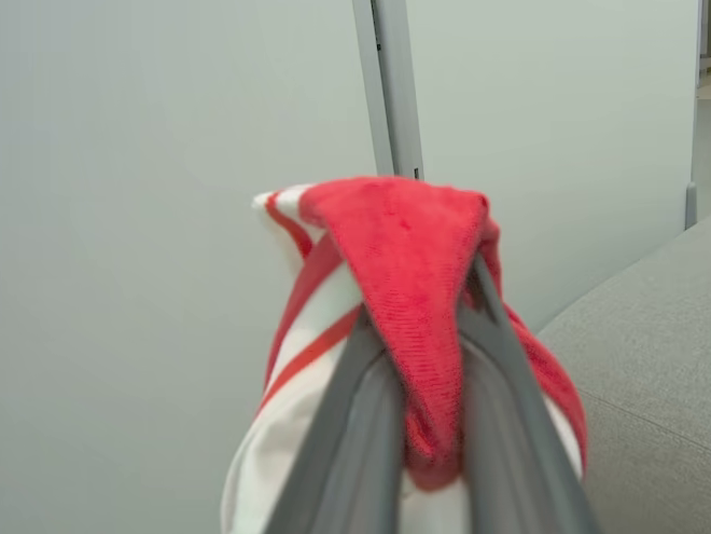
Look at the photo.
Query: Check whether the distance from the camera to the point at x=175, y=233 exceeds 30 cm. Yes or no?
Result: Yes
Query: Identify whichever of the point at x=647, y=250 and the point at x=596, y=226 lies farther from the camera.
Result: The point at x=647, y=250
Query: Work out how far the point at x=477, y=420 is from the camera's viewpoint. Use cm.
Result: 7.4 cm
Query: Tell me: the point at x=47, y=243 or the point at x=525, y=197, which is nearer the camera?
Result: The point at x=47, y=243
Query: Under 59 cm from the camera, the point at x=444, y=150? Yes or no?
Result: No
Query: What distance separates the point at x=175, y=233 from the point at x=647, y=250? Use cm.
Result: 112.0 cm
